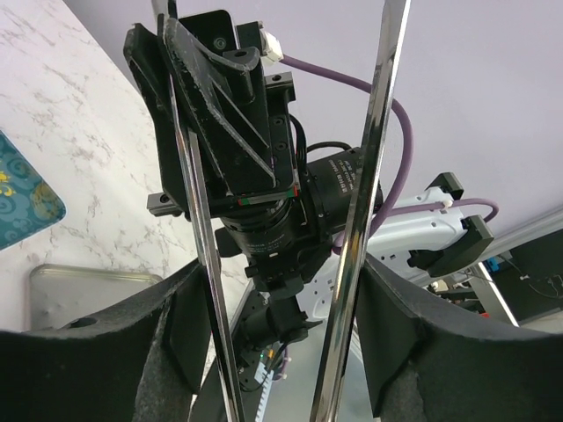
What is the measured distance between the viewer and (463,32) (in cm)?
63.4

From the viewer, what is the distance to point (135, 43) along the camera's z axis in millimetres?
98

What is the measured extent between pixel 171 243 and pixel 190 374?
523 millimetres

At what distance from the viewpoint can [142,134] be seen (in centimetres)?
68.1

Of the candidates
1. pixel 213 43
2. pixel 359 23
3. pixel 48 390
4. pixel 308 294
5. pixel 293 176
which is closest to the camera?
pixel 48 390

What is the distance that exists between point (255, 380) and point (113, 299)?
0.921 ft

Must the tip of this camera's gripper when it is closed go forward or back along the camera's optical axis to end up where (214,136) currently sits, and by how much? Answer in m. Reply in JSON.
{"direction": "back", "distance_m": 0.021}

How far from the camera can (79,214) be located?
478mm

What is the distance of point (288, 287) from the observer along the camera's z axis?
0.996ft

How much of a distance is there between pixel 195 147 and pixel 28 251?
0.389m

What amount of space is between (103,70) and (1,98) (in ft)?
0.827

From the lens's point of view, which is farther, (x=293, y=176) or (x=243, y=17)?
(x=243, y=17)

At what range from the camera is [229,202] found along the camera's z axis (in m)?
0.166

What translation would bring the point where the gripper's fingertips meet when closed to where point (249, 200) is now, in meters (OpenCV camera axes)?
(-0.016, -0.025, 0.018)

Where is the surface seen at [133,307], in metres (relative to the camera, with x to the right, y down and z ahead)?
(-0.038, 0.023, 0.084)

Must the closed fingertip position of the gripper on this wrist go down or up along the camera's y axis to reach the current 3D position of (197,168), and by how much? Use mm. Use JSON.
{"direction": "up", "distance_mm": 34}

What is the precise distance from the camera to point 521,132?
27.63 inches

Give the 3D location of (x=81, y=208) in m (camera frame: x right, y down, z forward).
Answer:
(-0.291, -0.005, 0.484)

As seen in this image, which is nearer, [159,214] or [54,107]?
[159,214]

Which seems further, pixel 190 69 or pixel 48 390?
pixel 190 69

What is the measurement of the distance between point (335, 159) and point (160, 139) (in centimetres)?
16.0

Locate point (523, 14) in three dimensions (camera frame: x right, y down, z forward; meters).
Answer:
(0.422, -0.352, 0.606)

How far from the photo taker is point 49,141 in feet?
1.629

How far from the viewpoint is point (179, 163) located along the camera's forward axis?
0.140 m

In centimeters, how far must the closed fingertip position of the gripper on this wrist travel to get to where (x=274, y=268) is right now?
14.2

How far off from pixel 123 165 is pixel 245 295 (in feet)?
1.094

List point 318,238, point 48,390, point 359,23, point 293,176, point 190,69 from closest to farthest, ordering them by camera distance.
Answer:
point 48,390
point 190,69
point 293,176
point 318,238
point 359,23
